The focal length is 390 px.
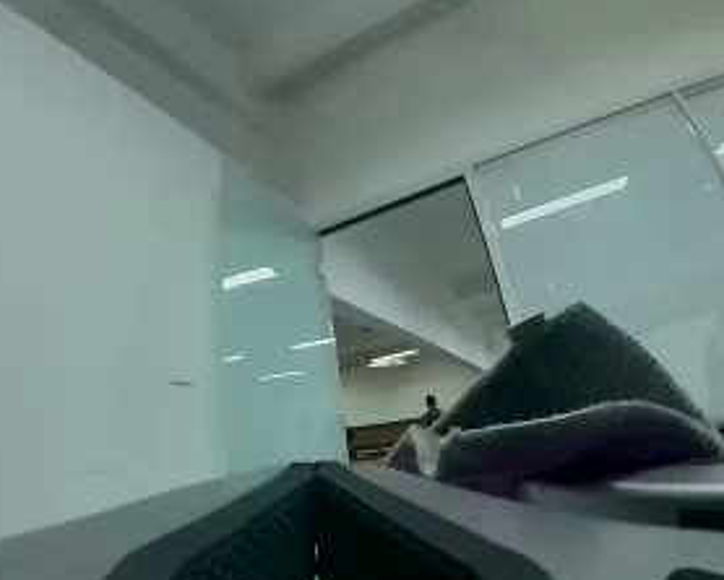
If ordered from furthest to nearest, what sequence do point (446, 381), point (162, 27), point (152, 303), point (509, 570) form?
1. point (446, 381)
2. point (162, 27)
3. point (152, 303)
4. point (509, 570)

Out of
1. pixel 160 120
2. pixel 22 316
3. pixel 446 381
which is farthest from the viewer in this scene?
pixel 446 381

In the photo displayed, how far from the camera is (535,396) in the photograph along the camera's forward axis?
0.454 feet

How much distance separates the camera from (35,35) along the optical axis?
0.86 meters

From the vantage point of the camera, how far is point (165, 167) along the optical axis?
1.31 m

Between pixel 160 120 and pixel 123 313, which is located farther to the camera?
pixel 160 120

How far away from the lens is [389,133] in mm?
2155

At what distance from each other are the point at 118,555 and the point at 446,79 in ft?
7.99

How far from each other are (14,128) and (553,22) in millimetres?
2545

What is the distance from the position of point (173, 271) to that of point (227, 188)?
0.54 m

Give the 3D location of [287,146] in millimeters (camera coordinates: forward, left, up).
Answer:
(2428, 471, 936)

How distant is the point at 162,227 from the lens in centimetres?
124.5

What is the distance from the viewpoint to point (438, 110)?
2.06 m

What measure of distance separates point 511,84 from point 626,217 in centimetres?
90.5

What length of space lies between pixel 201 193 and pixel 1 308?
0.89 m

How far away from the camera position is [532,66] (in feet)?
6.18

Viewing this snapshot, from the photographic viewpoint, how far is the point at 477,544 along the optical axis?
2.56 inches

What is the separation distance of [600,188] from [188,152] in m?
1.83

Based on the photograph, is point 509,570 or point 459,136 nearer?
point 509,570

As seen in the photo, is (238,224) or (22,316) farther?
(238,224)

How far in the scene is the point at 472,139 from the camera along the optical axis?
1949 millimetres

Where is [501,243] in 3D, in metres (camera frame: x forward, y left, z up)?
(1.816, -0.656, 0.217)

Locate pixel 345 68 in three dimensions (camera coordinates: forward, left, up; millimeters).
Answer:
(2393, 86, 1467)
